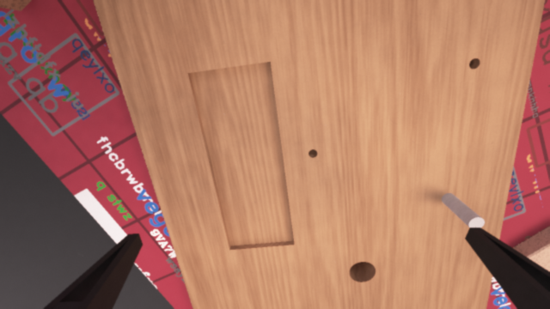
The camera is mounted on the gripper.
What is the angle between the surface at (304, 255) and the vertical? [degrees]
90

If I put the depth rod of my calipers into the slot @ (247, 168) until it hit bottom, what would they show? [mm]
4

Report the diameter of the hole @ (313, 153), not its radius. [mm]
4

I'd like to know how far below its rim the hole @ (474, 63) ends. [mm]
5

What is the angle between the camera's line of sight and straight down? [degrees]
20

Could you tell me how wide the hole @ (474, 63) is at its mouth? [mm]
4

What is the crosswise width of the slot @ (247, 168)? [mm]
38

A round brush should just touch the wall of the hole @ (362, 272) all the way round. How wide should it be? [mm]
15

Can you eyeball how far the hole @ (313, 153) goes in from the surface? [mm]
4

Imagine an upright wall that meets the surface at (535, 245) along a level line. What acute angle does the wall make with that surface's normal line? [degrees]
89

